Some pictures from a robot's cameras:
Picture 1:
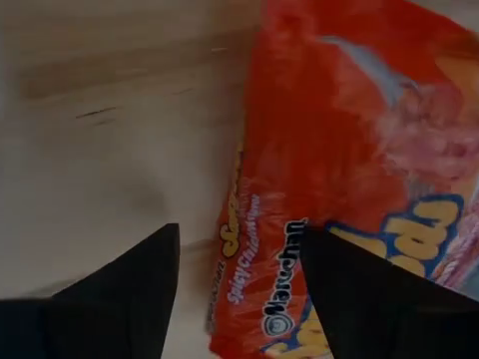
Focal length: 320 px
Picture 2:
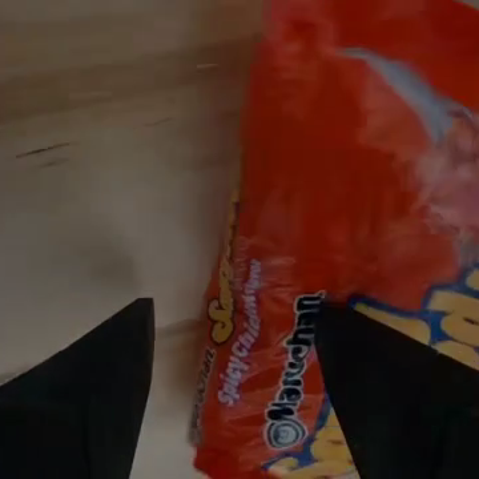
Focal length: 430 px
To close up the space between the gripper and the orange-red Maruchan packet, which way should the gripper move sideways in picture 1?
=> right
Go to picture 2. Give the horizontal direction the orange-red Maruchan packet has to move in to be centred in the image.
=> left
